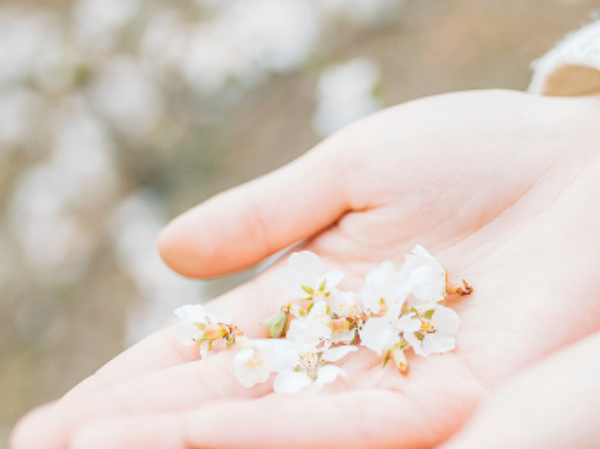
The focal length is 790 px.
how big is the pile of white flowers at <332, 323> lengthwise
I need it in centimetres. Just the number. 6.5
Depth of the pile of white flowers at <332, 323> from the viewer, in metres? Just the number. 0.180
